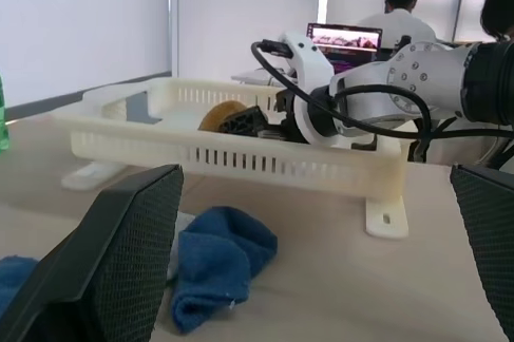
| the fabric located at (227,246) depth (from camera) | 32.6 centimeters |
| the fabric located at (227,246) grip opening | 6.2 centimeters |
